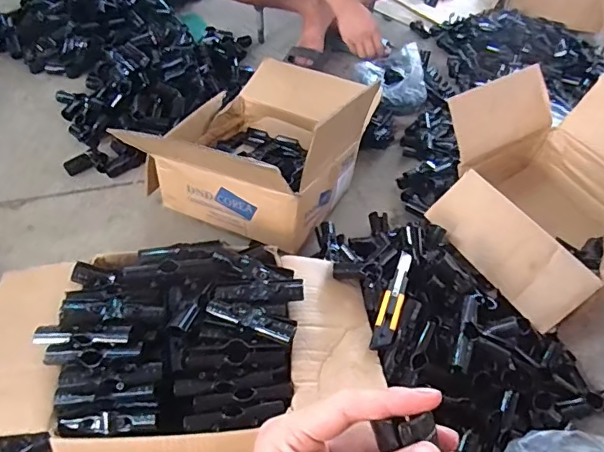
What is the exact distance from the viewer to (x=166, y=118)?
115.9 cm

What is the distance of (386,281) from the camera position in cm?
82.4

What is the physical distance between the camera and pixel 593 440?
0.696 meters

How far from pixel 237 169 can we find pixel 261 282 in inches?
8.99

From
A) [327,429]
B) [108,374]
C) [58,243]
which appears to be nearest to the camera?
[327,429]

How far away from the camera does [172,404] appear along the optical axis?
65.5cm

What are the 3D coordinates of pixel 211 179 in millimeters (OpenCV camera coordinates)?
(-168, -85, 928)

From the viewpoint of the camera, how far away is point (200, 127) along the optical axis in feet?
3.559

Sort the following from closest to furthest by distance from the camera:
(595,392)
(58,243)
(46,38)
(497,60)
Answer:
1. (595,392)
2. (58,243)
3. (46,38)
4. (497,60)

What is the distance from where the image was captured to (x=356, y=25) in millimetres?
1294

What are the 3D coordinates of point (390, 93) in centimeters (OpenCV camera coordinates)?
(23.2, -34.6, 130.9)

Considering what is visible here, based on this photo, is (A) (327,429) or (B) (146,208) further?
(B) (146,208)

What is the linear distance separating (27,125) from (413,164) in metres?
0.927

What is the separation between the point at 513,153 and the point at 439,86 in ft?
1.213

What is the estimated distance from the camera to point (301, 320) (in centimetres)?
75.9

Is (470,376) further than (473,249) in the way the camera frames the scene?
No

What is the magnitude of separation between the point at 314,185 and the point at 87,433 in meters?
0.517

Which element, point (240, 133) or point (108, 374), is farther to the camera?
point (240, 133)

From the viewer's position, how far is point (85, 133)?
1.160m

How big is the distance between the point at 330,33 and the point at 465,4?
74.5 cm

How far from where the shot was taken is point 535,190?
115.0 cm

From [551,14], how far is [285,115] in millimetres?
1206

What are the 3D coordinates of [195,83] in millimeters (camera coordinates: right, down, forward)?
(-252, -338, 1187)
